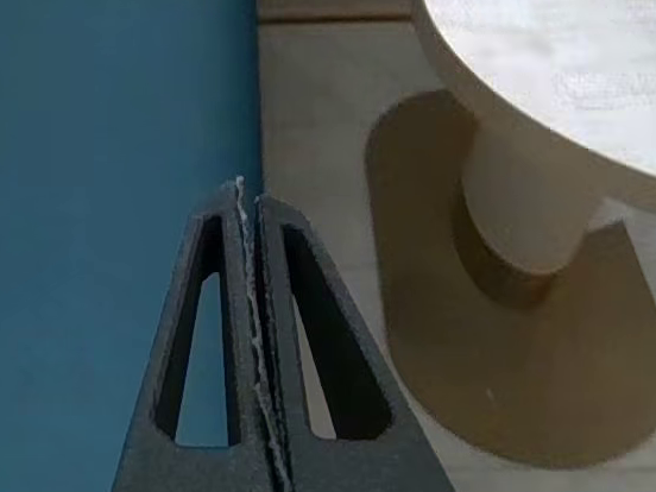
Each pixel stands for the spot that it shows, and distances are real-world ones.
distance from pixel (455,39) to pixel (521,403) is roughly 80.4 cm
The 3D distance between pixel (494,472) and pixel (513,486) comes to 2.7 cm.
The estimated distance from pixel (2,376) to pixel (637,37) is 47.3 cm.
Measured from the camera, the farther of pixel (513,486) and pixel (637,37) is pixel (513,486).
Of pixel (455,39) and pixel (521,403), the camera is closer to pixel (455,39).
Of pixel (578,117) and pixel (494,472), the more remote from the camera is pixel (494,472).
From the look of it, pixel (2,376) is 56.8 cm from the camera.
